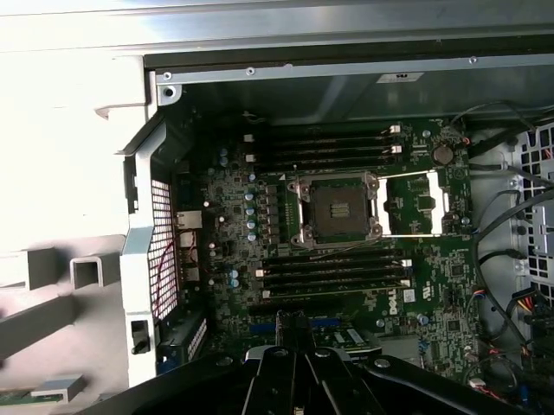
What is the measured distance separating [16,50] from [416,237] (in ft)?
1.182

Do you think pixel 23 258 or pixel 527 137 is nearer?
pixel 23 258

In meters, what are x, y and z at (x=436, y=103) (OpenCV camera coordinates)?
(0.150, -0.103, 0.316)

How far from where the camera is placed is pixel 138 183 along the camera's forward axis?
21.7 centimetres

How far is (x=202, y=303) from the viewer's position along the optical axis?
1.143 feet

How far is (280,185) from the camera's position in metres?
0.356

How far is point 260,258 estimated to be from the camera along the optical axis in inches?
13.95

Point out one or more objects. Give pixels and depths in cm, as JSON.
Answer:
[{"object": "cpu socket", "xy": [338, 212], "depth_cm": 35.6}]

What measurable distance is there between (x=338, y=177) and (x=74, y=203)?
0.934 ft

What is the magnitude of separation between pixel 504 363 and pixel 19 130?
572 mm

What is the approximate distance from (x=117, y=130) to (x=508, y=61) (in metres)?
0.243

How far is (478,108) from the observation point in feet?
1.095

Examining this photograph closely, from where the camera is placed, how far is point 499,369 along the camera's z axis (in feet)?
1.172

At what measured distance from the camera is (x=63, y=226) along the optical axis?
1.207ft

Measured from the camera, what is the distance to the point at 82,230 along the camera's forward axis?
36.8cm

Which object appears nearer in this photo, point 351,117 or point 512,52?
point 512,52

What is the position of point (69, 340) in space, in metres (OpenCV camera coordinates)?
(-0.219, 0.135, 0.362)

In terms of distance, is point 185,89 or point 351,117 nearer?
point 185,89
